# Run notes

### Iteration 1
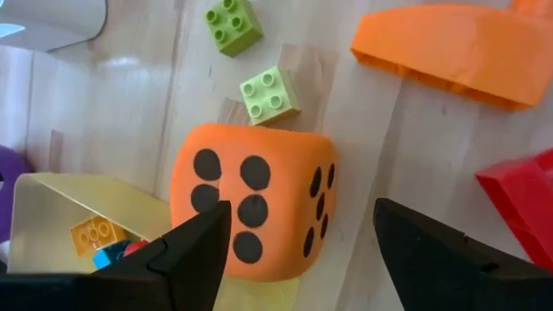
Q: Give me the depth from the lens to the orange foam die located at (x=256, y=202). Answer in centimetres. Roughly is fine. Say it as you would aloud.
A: Fourteen centimetres
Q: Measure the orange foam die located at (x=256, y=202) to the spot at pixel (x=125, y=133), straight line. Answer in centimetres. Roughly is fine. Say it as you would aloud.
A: Twenty centimetres
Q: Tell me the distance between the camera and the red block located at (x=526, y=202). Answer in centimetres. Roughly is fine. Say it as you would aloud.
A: Fourteen centimetres
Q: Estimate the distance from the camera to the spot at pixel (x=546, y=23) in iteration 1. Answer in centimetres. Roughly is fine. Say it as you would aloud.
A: Thirteen centimetres

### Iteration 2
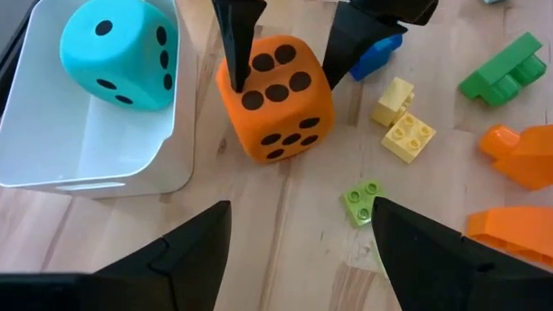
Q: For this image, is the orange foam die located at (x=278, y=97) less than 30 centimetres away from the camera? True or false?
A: True
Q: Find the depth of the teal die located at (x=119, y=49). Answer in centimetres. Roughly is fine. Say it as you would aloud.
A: Twenty-four centimetres
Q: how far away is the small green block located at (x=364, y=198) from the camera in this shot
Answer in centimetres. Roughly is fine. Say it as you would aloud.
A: Twenty-four centimetres

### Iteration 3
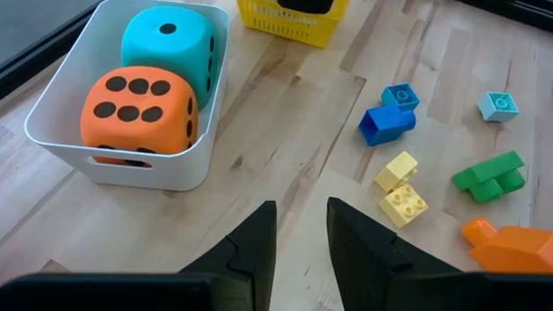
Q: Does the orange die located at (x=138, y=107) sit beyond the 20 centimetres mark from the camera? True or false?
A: True

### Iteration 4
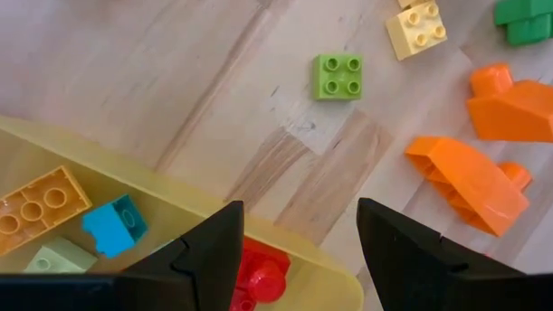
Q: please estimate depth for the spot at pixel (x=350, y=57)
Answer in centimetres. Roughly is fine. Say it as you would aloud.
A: Twenty-one centimetres
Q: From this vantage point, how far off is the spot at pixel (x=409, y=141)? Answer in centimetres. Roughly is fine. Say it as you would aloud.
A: Twenty-four centimetres
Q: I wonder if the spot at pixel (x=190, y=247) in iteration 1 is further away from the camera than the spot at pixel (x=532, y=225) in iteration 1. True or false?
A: False
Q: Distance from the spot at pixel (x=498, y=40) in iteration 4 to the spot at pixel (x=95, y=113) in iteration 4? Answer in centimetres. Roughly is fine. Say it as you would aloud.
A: Thirty-three centimetres
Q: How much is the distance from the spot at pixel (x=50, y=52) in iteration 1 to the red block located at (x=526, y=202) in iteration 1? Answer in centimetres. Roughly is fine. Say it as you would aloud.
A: Forty-four centimetres
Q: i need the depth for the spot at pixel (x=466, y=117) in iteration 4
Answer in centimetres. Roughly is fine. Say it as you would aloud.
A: Twenty-five centimetres
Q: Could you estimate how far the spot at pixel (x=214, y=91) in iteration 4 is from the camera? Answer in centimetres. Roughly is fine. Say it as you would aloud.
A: Twenty-two centimetres
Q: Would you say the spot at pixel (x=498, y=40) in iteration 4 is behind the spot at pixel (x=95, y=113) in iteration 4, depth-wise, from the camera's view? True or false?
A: True
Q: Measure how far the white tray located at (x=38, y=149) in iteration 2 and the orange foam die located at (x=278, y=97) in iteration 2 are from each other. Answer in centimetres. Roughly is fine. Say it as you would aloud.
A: Twenty-three centimetres
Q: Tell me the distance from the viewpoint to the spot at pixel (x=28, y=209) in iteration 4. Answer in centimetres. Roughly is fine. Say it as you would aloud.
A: Nineteen centimetres
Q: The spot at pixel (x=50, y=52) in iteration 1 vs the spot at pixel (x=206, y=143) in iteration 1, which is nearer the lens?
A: The spot at pixel (x=206, y=143) in iteration 1
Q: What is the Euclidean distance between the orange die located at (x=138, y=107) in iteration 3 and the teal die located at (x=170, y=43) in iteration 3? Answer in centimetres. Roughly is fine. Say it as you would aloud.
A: Eight centimetres
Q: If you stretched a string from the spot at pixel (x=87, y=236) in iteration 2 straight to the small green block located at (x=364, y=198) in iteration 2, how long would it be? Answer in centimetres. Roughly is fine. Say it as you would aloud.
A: Twenty-six centimetres
